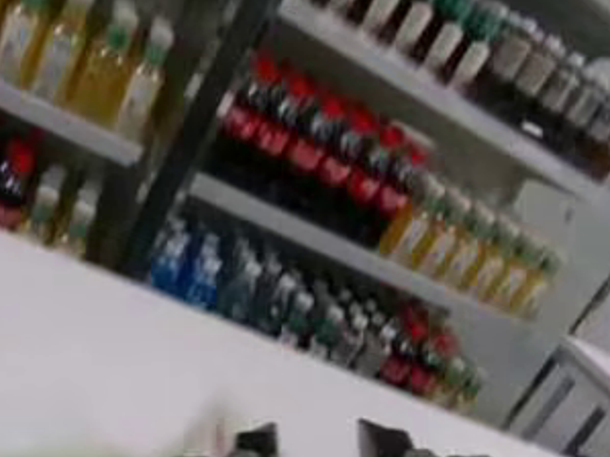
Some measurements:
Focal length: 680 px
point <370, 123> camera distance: 4.5 ft
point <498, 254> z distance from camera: 4.9 ft
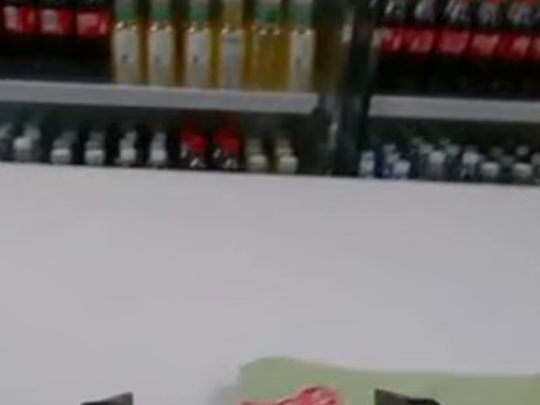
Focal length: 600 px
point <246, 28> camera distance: 4.2 ft
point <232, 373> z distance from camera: 1.1 ft
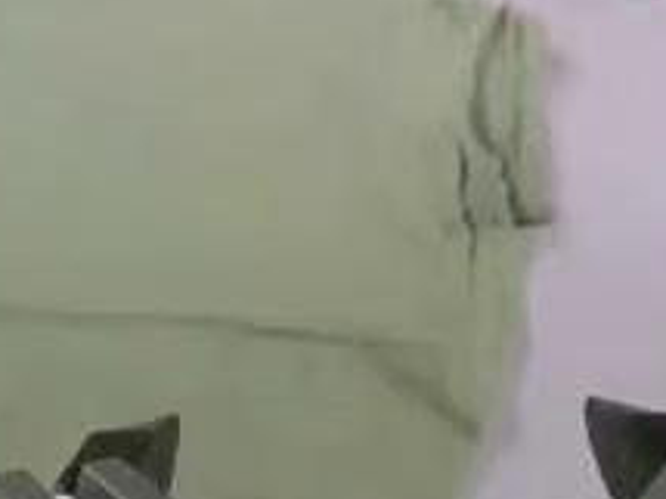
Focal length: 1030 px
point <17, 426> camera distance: 0.9 ft
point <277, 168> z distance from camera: 1.3 ft
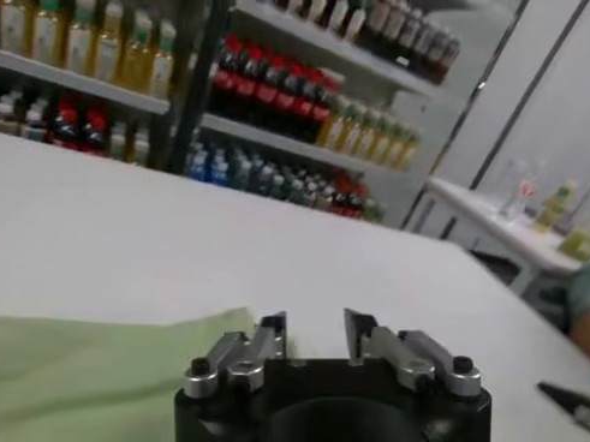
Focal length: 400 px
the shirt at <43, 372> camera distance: 0.8 ft
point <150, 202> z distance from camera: 1.6 ft
